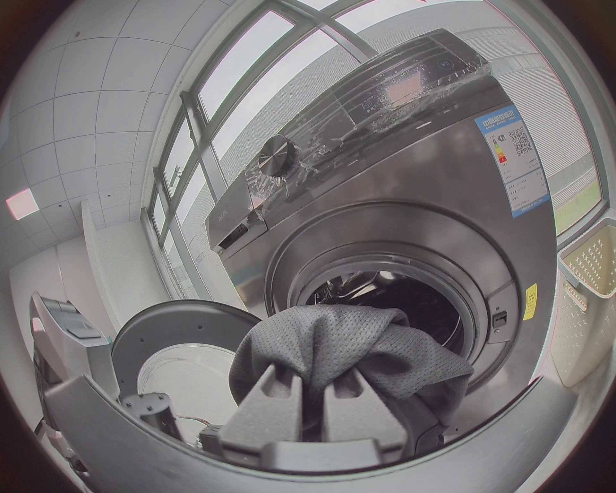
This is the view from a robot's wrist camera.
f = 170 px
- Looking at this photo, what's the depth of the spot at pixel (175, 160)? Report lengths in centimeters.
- 176 centimetres.
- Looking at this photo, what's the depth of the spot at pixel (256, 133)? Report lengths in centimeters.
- 110 centimetres.
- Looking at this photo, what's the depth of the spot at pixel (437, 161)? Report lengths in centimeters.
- 13 centimetres.
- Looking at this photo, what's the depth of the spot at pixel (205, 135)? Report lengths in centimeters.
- 133 centimetres.
